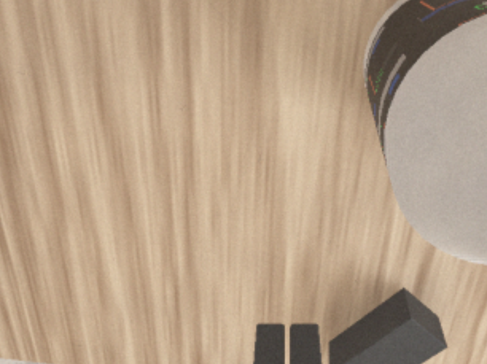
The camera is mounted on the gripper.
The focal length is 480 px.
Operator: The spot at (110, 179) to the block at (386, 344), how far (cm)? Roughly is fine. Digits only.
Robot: 17
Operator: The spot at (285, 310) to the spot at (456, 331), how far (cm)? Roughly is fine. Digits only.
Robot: 10
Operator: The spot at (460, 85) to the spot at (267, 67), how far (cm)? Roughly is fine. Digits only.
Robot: 13
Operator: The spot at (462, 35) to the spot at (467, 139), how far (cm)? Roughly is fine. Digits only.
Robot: 3
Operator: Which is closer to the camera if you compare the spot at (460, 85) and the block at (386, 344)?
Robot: spot at (460, 85)
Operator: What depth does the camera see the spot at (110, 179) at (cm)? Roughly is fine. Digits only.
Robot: 26
